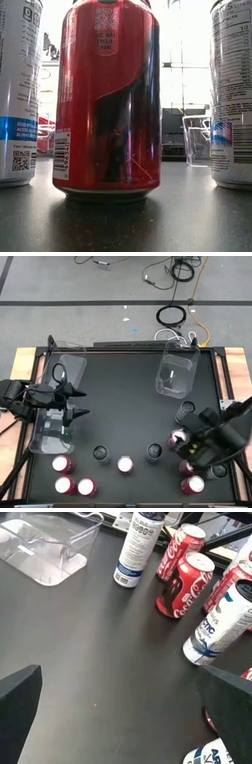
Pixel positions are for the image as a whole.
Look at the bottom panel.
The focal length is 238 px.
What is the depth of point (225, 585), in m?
0.465
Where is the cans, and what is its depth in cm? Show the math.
Position in the image: (225, 617)
Edge pixels: (211, 610), (239, 635)
Span in the image = sqrt((239 - 211)**2 + (635 - 610)**2) = 38 px
Real span ~ 5.7 cm
Distance = focal length * real span / span in the image = 238 * 5.7 / 38 = 35.7 cm
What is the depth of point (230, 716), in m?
0.084
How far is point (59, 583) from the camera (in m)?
0.484
